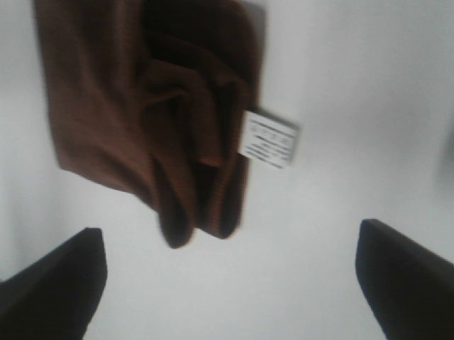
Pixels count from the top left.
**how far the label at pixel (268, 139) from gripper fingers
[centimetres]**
About 7.1 centimetres straight-line.

